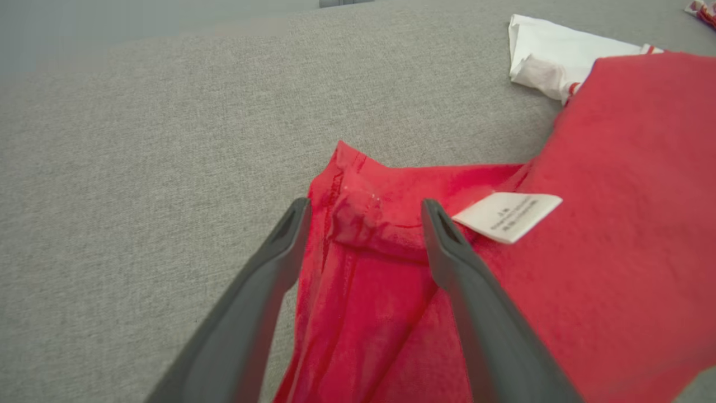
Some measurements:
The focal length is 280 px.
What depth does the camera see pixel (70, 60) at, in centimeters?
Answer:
Roughly 22 centimeters from the viewpoint.
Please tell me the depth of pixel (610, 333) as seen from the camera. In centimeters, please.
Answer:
It's roughly 9 centimeters from the lens.
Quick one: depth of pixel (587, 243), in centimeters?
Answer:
I'd say 10 centimeters.
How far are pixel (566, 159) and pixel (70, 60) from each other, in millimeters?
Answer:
Close to 372 millimeters.
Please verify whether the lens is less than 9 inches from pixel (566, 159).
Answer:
Yes
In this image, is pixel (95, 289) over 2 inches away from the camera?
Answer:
Yes
